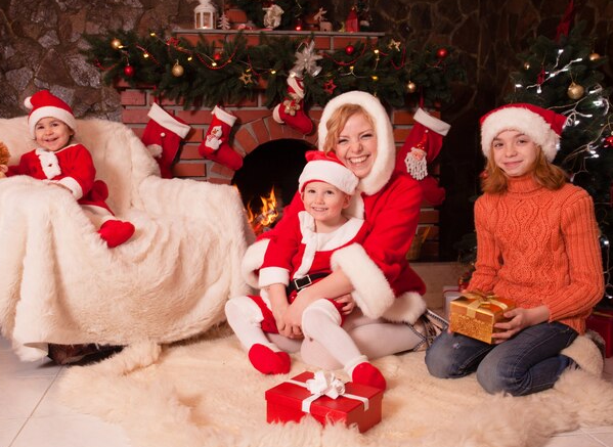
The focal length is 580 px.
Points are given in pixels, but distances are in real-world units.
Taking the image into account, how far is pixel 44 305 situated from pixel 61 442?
1.74 ft

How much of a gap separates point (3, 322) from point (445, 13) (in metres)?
3.52

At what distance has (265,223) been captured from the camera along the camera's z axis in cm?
334

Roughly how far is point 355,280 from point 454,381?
445mm

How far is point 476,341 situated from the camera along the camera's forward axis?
1.84 meters

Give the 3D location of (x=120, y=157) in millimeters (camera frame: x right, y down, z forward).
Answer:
(-834, -298, 2581)

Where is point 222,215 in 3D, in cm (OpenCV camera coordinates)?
(-33, -3, 227)

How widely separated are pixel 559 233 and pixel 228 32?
2.08 metres

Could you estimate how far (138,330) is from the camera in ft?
6.78

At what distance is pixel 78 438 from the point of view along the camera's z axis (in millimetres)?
1486

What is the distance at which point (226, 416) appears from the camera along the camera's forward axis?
156 cm

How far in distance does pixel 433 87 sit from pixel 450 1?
132 centimetres

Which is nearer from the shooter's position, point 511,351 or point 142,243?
point 511,351

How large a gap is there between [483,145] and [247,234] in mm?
986

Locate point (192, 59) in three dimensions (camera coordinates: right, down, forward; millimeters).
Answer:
(-571, -823, 2897)

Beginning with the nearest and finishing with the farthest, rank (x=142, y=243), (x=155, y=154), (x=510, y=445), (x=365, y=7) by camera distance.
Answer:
(x=510, y=445) < (x=142, y=243) < (x=155, y=154) < (x=365, y=7)

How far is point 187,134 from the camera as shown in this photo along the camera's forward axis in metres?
3.11

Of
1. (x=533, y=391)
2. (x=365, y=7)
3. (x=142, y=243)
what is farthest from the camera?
(x=365, y=7)

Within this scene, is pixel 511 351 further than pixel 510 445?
Yes

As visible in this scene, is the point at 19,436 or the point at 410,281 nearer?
the point at 19,436

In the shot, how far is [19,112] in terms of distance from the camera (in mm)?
3837

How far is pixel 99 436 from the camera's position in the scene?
4.91 ft

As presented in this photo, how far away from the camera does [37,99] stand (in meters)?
2.37
